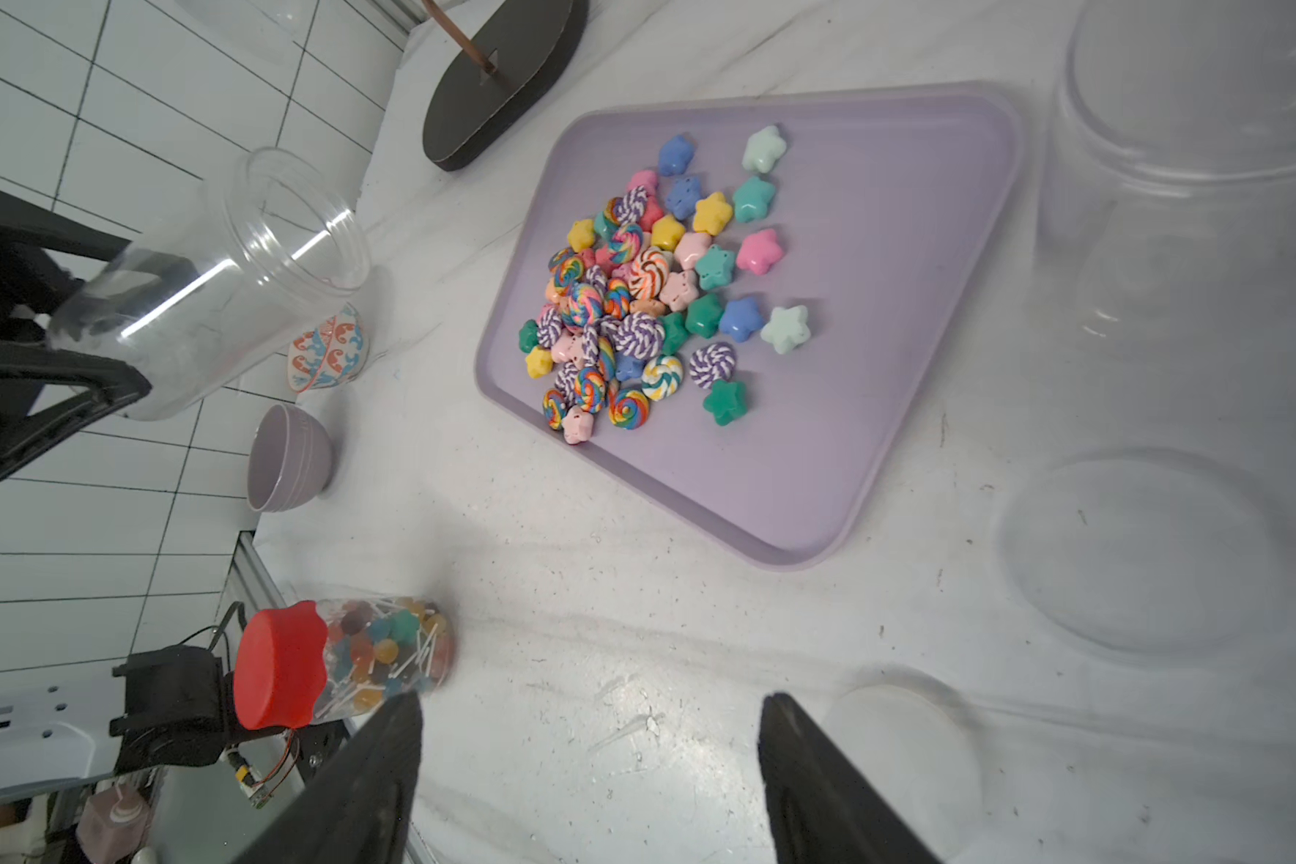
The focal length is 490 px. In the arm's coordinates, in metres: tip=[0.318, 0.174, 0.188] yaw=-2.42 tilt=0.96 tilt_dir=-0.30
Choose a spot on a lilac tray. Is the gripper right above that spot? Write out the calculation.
Lilac tray: pixel (893, 175)
Where the gripper would land: (815, 656)
Offset right in the picture ~ 0.066 m
Offset up in the picture ~ 0.210 m
Picture right, in the arm's axes = (cos(yaw), sin(yaw)) = (cos(-2.42), sin(-2.42)) = (-0.751, -0.661)
Picture up, in the arm's axes = (-sin(yaw), cos(yaw)) = (0.661, -0.751)
Move = offset right * picture right + offset up * picture up = 0.066 * (-0.751, -0.661) + 0.210 * (0.661, -0.751) = (0.089, -0.201) m
Target = tip + move = (0.318, 0.174) + (0.089, -0.201) = (0.407, -0.027) m
Distance to move = sqrt(0.089**2 + (-0.201)**2) = 0.220 m
Lined up (within 0.02 m)? 0.220 >= 0.02, so no
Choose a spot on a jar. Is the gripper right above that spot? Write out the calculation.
Jar: pixel (234, 276)
Where the gripper would land: (815, 656)
Offset right in the picture ~ -0.123 m
Offset up in the picture ~ 0.120 m
Picture right, in the arm's axes = (cos(yaw), sin(yaw)) = (cos(-2.42), sin(-2.42)) = (-0.751, -0.661)
Picture up, in the arm's axes = (-sin(yaw), cos(yaw)) = (0.661, -0.751)
Move = offset right * picture right + offset up * picture up = -0.123 * (-0.751, -0.661) + 0.120 * (0.661, -0.751) = (0.172, -0.009) m
Target = tip + move = (0.318, 0.174) + (0.172, -0.009) = (0.490, 0.165) m
Distance to move = sqrt(0.172**2 + (-0.009)**2) = 0.172 m
Lined up (within 0.02 m)? 0.172 >= 0.02, so no
